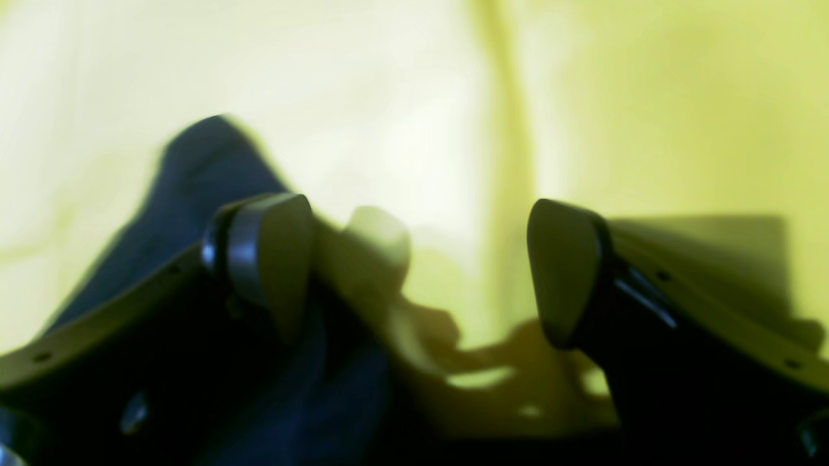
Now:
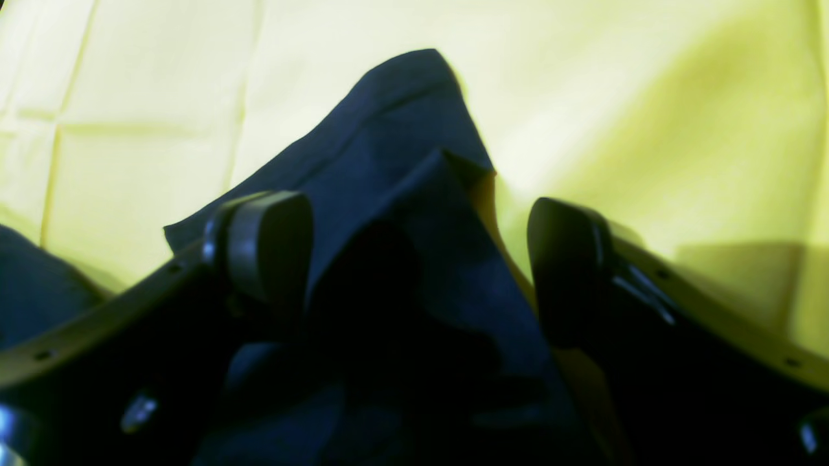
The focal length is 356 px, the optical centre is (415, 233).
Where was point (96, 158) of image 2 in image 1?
out of view
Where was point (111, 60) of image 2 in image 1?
out of view
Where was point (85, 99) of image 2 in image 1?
out of view
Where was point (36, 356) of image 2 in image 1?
on the gripper
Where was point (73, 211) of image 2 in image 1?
out of view
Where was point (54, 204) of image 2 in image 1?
out of view
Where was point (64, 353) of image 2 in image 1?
on the gripper
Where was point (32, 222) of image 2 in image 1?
out of view
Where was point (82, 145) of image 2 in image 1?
out of view
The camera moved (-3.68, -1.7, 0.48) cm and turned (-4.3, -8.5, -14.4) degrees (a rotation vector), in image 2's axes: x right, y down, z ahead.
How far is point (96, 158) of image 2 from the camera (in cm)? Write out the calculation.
Match in image 1: out of view, so can't triangulate
Depth ≈ 28.2 cm
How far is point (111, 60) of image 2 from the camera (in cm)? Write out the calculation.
Match in image 1: out of view, so can't triangulate
Depth ≈ 28.8 cm
